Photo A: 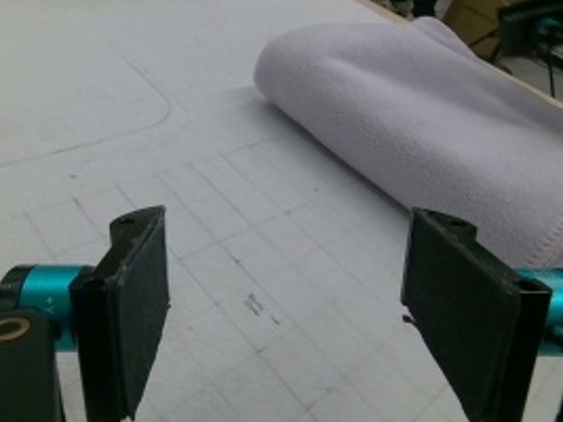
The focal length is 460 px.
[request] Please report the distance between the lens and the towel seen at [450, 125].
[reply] 24.0 cm
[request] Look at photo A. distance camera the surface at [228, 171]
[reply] 22.4 cm
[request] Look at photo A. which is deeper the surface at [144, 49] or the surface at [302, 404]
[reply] The surface at [144, 49]
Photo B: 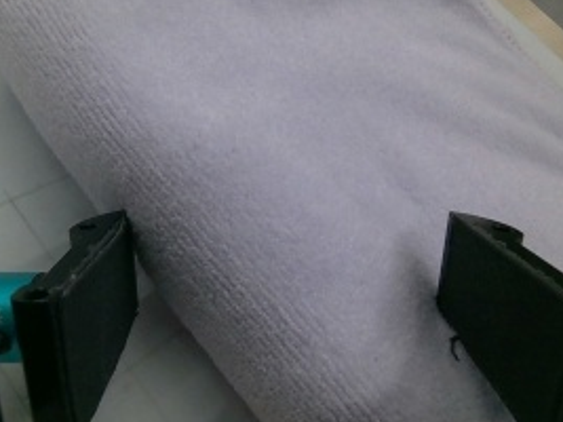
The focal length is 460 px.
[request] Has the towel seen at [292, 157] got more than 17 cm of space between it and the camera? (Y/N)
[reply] N
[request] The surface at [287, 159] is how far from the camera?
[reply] 9.2 cm
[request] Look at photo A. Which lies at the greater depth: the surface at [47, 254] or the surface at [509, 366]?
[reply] The surface at [47, 254]
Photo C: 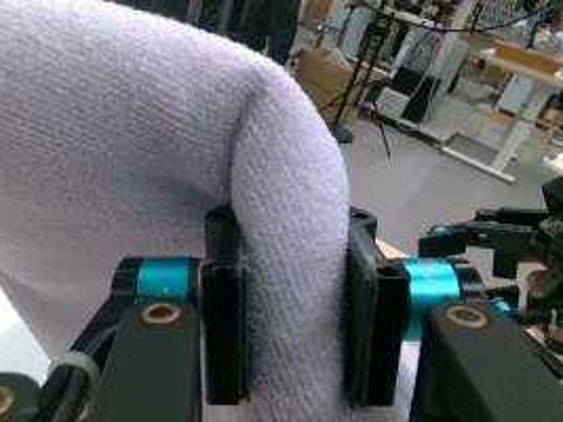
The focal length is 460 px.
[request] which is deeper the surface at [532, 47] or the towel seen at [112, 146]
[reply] The surface at [532, 47]
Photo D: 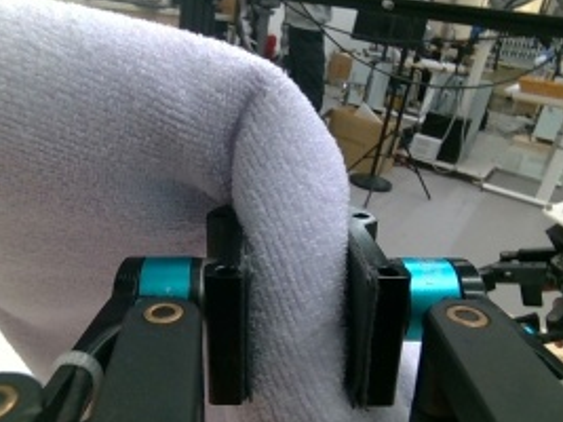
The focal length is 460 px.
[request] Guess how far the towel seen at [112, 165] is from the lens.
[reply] 8.2 cm
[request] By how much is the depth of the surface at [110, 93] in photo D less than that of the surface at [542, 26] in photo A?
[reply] 20.9 cm
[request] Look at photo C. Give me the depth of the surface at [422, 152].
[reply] 308.4 cm
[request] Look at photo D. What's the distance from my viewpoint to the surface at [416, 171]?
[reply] 320.9 cm
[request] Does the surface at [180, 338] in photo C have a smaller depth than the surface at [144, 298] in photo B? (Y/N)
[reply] Y
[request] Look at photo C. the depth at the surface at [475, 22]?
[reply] 337.9 cm
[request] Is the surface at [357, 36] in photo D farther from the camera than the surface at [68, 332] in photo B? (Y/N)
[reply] Y
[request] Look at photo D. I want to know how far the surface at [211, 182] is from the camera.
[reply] 8.5 cm
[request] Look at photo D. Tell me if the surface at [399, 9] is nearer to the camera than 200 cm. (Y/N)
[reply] Y
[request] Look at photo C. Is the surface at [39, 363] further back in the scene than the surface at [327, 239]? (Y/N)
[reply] Y
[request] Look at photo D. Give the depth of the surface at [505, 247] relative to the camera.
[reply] 239.1 cm
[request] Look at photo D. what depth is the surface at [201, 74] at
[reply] 8.3 cm
